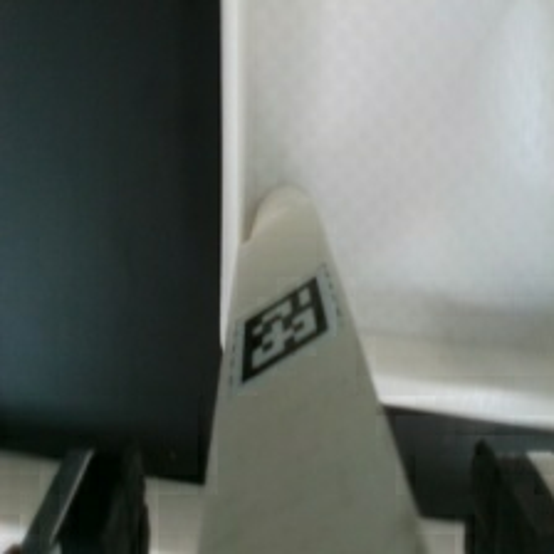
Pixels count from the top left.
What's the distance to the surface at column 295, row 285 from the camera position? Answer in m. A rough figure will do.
0.10 meters

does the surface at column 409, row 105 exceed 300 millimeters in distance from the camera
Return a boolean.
False

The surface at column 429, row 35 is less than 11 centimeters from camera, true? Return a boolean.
False

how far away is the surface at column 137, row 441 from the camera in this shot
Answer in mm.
189 millimeters

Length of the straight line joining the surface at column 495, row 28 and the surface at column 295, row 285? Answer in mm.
114 millimeters

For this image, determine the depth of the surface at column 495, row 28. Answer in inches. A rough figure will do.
6 inches

